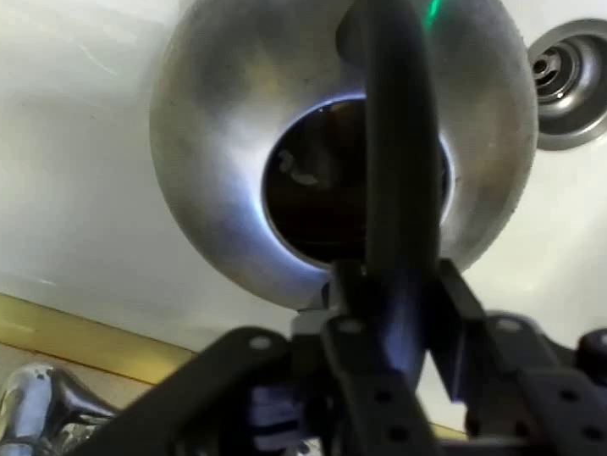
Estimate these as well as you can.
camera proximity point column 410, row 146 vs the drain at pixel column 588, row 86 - Point column 410, row 146
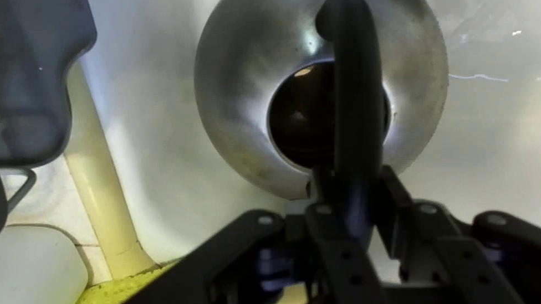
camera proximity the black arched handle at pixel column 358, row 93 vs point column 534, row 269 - Point column 534, row 269
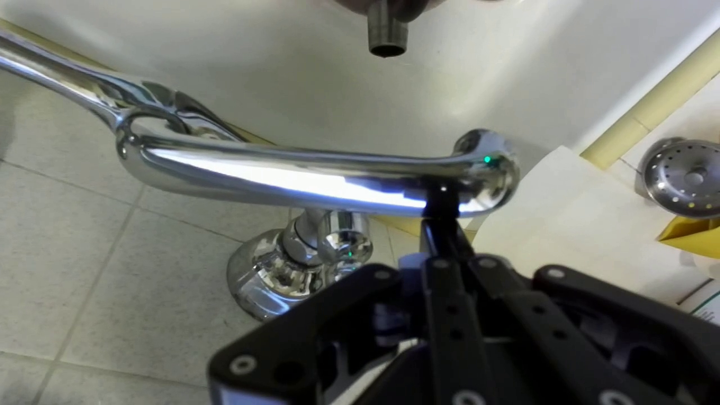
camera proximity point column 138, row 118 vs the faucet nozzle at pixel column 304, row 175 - The faucet nozzle at pixel column 304, row 175
